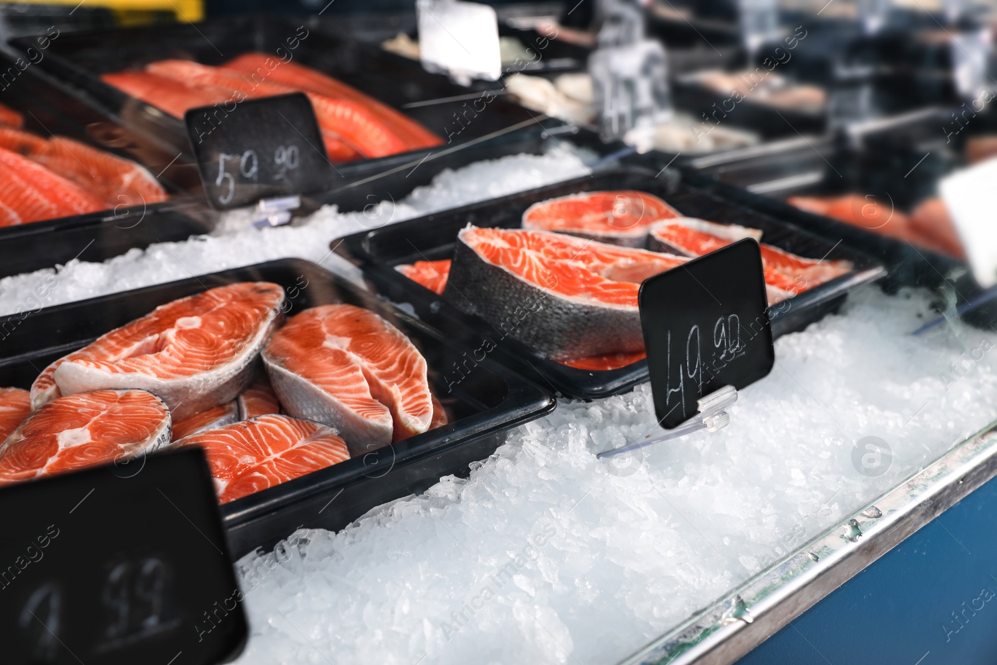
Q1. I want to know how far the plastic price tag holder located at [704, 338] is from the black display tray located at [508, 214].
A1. About 29.3 cm

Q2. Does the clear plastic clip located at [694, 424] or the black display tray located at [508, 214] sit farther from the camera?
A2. The black display tray

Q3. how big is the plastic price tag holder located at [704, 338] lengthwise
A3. About 10.9 cm

